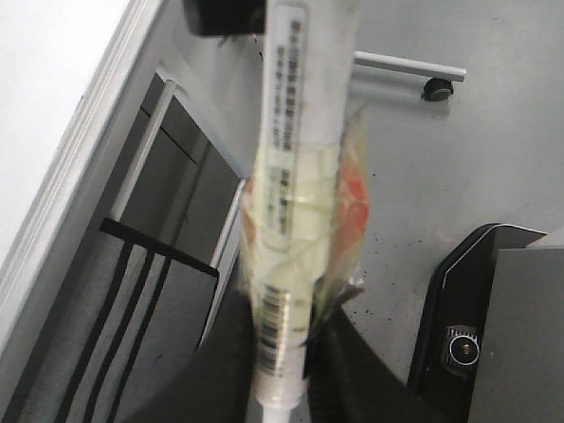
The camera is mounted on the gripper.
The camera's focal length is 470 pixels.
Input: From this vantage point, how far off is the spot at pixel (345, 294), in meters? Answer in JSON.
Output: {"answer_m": 0.107}
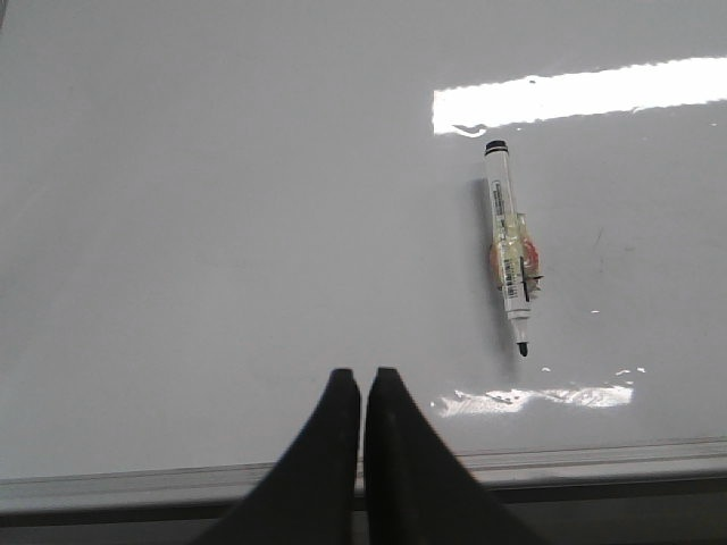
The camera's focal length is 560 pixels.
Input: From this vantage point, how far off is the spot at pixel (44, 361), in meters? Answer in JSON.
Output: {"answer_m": 0.361}
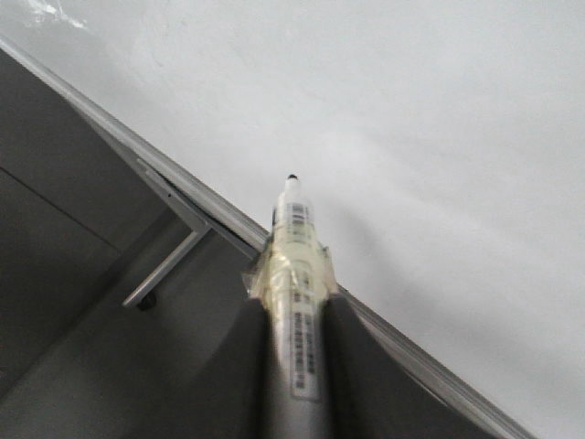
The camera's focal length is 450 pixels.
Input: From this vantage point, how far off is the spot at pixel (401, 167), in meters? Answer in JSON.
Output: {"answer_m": 0.222}
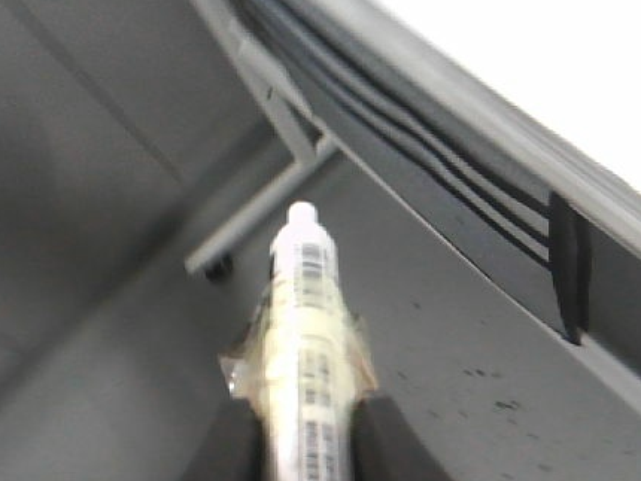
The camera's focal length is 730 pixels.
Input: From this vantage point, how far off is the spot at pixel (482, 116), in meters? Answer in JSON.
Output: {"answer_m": 0.326}
